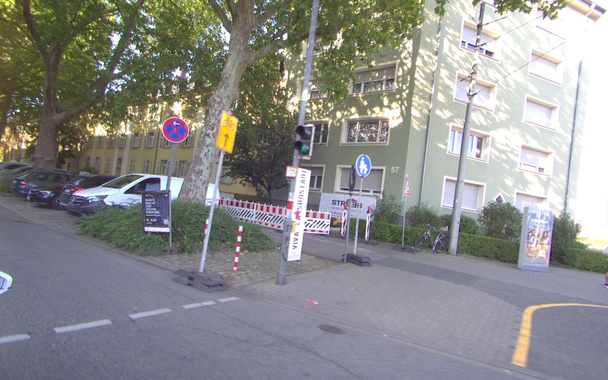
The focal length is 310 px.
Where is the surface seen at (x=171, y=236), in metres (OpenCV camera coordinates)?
(-3.07, 0.84, 7.15)

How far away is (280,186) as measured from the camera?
854 inches

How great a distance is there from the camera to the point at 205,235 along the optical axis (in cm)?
669

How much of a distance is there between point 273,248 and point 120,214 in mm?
4322

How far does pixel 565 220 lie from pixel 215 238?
63.4ft

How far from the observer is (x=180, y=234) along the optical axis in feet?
24.4

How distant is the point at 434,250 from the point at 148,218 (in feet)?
35.6

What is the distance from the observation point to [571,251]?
1623 cm

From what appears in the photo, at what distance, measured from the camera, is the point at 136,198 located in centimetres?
1037

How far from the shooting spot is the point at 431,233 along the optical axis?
13101 mm

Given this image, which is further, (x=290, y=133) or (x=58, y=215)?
(x=290, y=133)

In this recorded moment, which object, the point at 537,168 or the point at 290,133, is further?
the point at 537,168

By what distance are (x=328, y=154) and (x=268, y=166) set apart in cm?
396

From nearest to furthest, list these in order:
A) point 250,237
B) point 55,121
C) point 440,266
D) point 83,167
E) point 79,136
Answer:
point 250,237 < point 440,266 < point 55,121 < point 83,167 < point 79,136

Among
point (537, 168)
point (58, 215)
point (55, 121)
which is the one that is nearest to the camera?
point (58, 215)

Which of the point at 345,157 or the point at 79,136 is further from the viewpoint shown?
the point at 79,136

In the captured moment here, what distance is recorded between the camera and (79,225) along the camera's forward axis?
1000 cm

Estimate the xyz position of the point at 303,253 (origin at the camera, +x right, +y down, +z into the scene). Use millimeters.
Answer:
(-50, 1628, 9598)

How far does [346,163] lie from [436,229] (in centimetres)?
744

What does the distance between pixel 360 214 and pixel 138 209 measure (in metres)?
11.3

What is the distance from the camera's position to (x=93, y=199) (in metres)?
9.57

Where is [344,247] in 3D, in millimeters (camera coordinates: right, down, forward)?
(1491, 1776, 11821)

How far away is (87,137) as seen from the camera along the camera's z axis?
44.8 m
